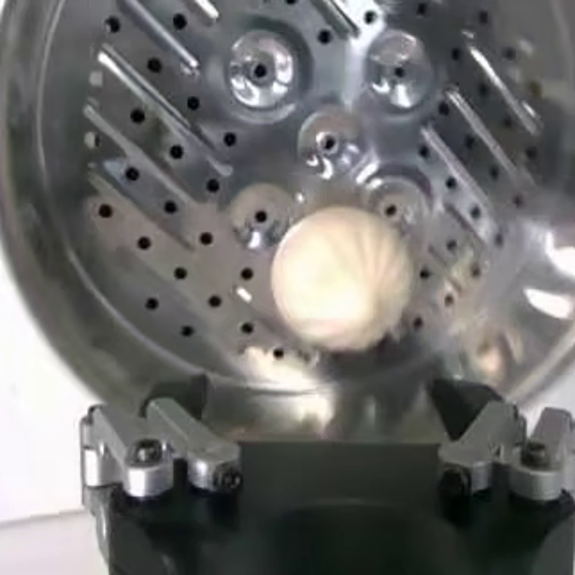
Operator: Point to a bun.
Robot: column 338, row 277
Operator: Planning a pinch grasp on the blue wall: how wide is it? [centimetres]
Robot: I don't see any blue wall in this image.
